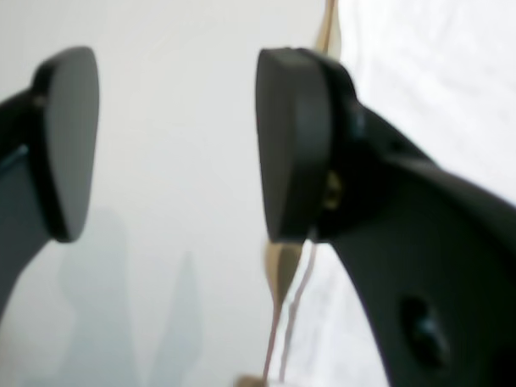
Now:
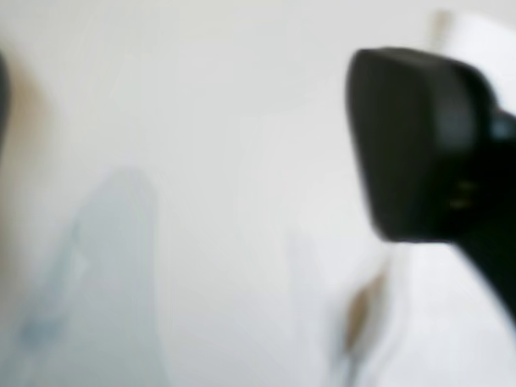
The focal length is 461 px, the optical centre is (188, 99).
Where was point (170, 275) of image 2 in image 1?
[156, 219]
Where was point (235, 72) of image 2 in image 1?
[199, 37]
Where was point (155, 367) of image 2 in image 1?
[148, 299]
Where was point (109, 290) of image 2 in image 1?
[103, 237]
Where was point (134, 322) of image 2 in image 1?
[126, 262]
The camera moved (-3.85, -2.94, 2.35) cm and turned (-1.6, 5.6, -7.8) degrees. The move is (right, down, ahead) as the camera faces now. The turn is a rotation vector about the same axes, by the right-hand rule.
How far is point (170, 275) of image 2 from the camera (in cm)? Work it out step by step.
Same point in image 1: (156, 219)
Lens distortion: small
With the camera's turn undone = (156, 219) rotated by (1.6, -5.6, 7.8) degrees = (95, 198)
Disparity in y = 198 - 275 = -77 px
Pixels from centre = 198 - 99 = 99 px
Depth = (focal length * move down - pixels from centre * move ahead) / disparity = (461 * (-2.94) - 99 * 2.35) / (-77) = (-1355.34 - 232.65) / (-77) = -1587.99 / (-77) = 20.6 cm
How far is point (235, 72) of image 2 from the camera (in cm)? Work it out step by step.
Same point in image 1: (199, 37)
Lens distortion: small
With the camera's turn undone = (199, 37) rotated by (1.6, -5.6, 7.8) degrees = (163, 23)
Disparity in x = 163 - 235 = -72 px
Pixels from centre = 163 - 188 = -25 px
Depth = (focal length * move right - pixels from centre * move ahead) / disparity = (461 * (-3.85) - (-25) * 2.35) / (-72) = (-1774.85 - (-58.75)) / (-72) = -1716.1 / (-72) = 23.8 cm
